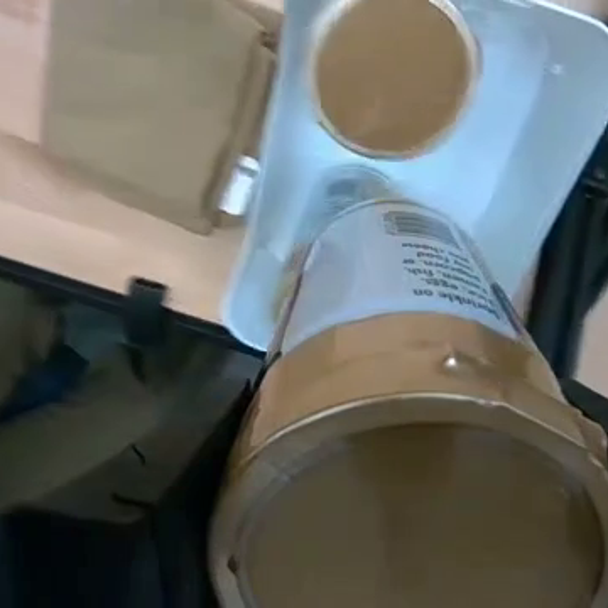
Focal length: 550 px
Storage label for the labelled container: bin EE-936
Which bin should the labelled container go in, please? Bin EE-936
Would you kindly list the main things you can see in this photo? A labelled round container, another round tan-topped item, a pale tray, a brown block-like object and some dark items are in view.
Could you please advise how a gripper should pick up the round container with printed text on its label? Grip it gently around its sides
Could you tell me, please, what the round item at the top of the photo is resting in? A pale blue-white tray
